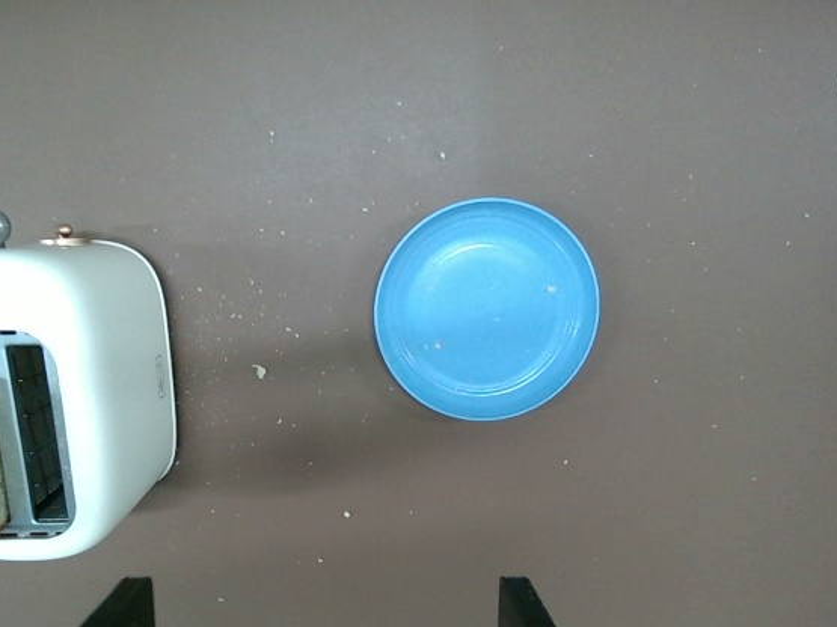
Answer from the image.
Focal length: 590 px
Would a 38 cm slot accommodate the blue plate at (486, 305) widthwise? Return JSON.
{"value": true}

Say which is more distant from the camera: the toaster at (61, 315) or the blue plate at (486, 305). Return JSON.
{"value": "blue plate"}

